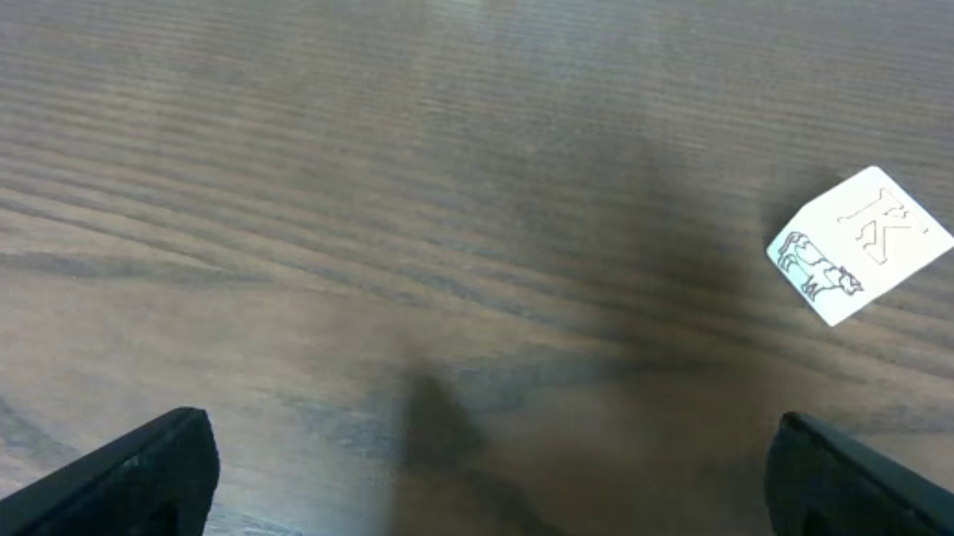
Prompt: Say how far the tool tip is from the pale cube. Give it in centimeters. A rough figure will do. Don't use digits.
Response: Thirteen centimetres

